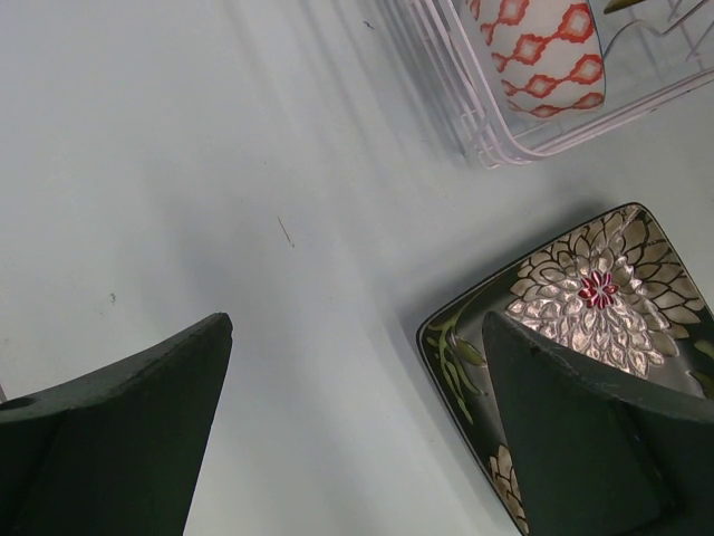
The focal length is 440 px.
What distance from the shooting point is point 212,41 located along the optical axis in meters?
0.331

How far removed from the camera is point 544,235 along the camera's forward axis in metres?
0.335

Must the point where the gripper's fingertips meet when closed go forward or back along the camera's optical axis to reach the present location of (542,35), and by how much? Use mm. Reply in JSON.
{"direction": "forward", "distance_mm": 63}

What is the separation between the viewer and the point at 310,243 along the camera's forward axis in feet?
1.087

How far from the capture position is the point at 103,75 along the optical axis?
329 millimetres

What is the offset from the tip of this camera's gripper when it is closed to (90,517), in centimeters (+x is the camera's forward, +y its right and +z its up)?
(-7.3, -4.6, -2.6)

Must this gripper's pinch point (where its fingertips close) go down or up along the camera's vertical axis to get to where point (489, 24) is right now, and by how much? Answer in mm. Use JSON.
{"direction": "up", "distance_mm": 153}

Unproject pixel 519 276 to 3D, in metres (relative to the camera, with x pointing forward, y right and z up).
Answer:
(0.317, 0.115, -0.003)

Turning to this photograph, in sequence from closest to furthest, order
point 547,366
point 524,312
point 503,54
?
point 547,366
point 503,54
point 524,312

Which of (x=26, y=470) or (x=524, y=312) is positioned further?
(x=524, y=312)

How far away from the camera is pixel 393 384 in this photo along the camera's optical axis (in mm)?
331

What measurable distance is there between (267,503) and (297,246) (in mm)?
196

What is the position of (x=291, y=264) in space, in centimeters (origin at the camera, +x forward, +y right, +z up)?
(33.1, -5.2, 0.6)

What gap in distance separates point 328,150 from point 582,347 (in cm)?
24.3

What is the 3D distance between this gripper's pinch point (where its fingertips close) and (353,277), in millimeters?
183

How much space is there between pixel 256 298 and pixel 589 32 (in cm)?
26.2

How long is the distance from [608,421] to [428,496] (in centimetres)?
29.6

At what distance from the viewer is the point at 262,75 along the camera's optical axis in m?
0.332

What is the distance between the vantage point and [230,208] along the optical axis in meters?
0.330

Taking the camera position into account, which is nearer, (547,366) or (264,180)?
(547,366)

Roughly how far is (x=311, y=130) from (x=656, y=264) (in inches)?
10.82

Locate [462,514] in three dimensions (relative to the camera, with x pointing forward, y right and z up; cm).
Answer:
(33.1, 7.8, -18.5)

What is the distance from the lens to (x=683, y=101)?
0.335 m

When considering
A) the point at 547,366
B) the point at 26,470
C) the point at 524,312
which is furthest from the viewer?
the point at 524,312

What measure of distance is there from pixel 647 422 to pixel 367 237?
0.276m

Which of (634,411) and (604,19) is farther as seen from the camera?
(604,19)

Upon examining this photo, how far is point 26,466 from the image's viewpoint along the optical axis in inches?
2.36
